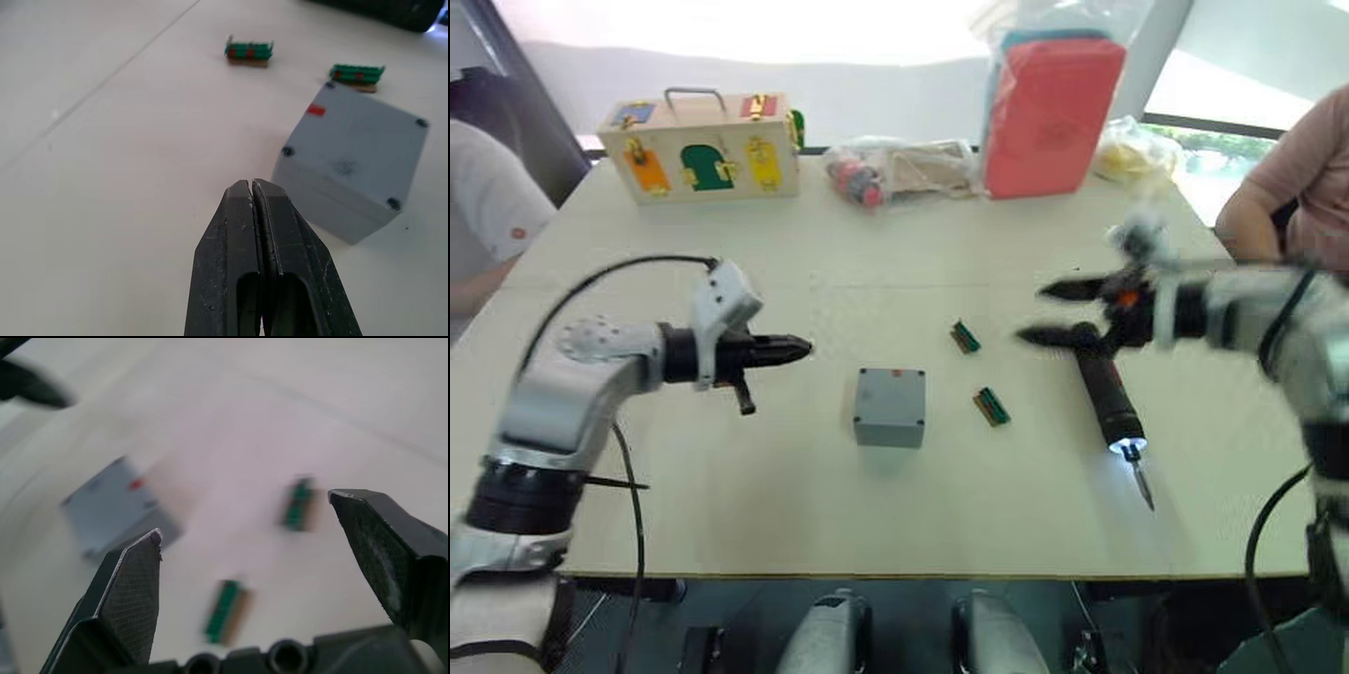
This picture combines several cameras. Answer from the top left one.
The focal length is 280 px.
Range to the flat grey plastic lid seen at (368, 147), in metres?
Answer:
About 0.164 m.
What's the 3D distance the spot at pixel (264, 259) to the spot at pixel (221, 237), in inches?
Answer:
About 0.5 in.
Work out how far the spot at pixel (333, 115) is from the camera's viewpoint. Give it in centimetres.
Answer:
About 17.9 cm.
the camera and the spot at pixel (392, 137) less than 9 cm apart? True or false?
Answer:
False.
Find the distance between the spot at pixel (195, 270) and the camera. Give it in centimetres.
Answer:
About 6.0 cm.
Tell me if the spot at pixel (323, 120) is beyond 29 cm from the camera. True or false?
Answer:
False.
